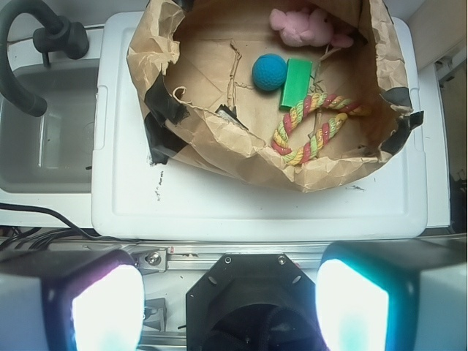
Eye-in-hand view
Estimate how far from the lens the green block is.
Seen from the camera, the green block lies at a depth of 288 mm.
What's the camera's distance to the blue ball?
The depth of the blue ball is 276 mm.
Would you mind estimating how wide the green block is?
The physical width of the green block comes out to 30 mm.
